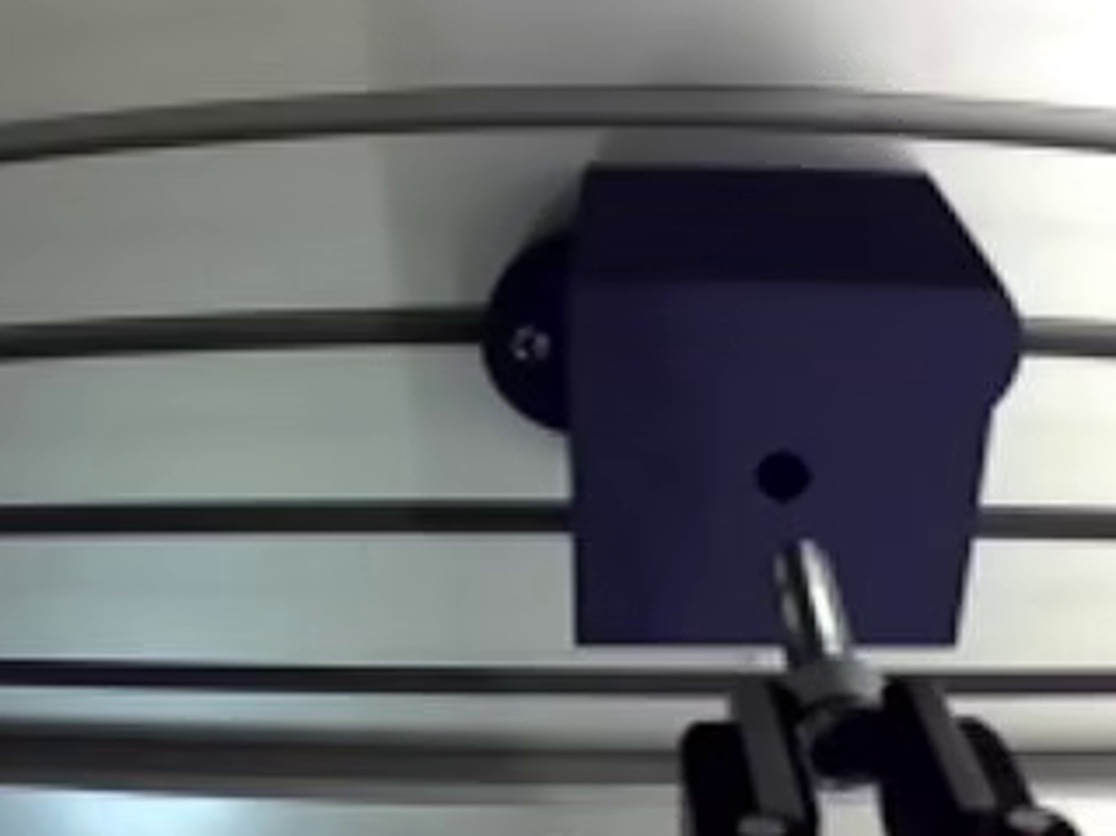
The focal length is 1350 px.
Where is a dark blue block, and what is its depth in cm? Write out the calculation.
Position in the image: (788, 316)
Endpoints: (571, 405), (991, 405)
Size in the image = 991 − 571 = 420 px
Physical size ≈ 7.3 cm
Depth = focal length × physical size / size in the image = 1350 × 7.3 / 420 = 23.5 cm
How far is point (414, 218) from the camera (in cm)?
28.1
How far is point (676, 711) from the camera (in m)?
0.358
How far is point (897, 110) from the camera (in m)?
0.267
